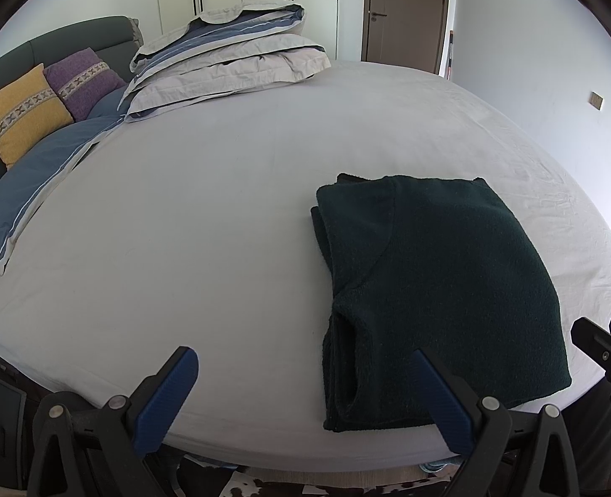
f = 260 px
d(the surface at [497, 161], the surface at [242, 81]) (centimetres): 82.1
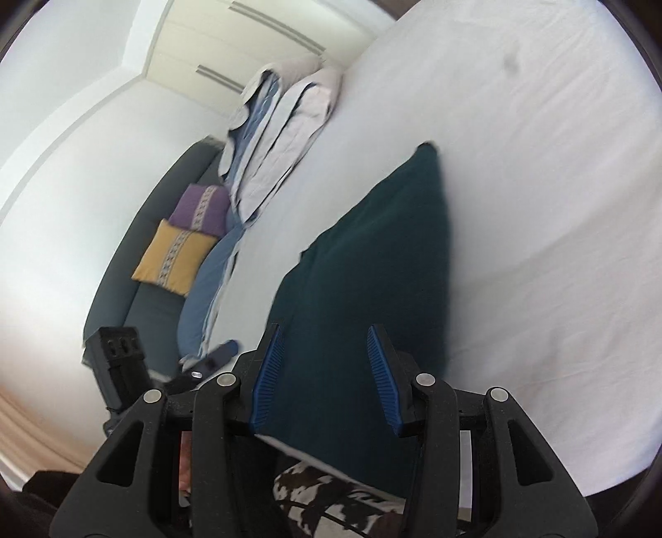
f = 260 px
d(the surface at [266, 53], the surface at [490, 340]) (centimetres): 281.7
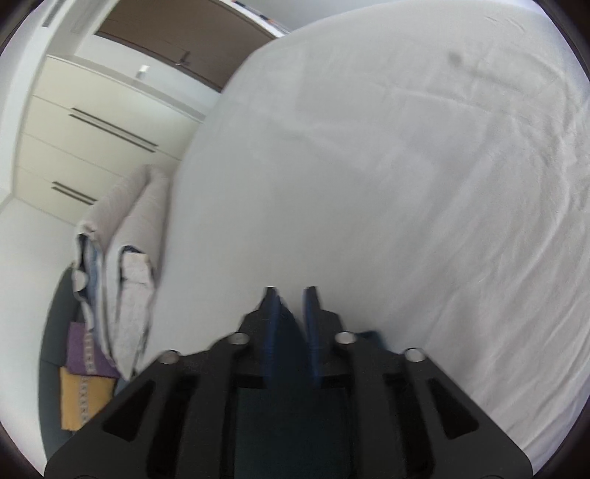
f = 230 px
d(the surface at [486, 177], the surface at [416, 306]) (centimetres): 7.3
